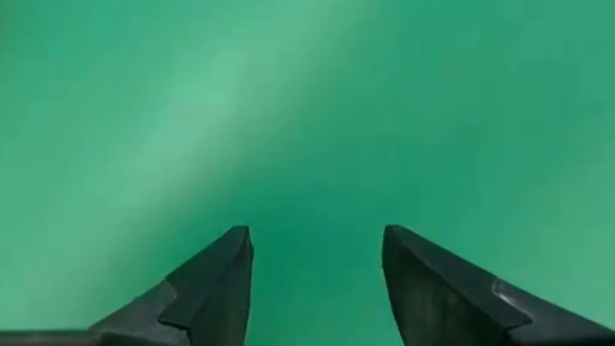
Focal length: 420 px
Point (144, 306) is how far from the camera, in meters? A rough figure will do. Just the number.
0.06
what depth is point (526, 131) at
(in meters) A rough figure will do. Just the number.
0.18
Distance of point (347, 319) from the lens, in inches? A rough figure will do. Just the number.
6
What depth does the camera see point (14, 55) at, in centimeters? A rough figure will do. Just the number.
14
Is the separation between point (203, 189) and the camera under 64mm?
no
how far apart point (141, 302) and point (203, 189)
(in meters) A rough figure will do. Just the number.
0.09
